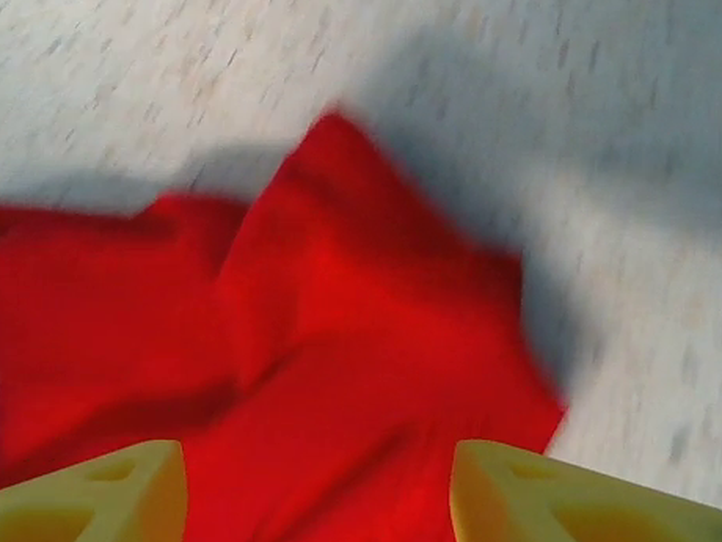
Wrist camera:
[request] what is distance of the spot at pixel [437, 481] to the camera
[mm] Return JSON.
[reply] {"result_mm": 151}
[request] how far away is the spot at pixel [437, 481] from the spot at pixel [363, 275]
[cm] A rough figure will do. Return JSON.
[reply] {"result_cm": 5}
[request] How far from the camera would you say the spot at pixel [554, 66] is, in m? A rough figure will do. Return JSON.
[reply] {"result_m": 0.14}
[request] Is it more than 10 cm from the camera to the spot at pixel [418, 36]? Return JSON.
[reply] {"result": true}
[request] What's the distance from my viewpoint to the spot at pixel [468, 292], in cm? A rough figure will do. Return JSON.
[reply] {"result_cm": 14}
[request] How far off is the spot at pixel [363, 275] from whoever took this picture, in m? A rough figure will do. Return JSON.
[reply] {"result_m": 0.15}
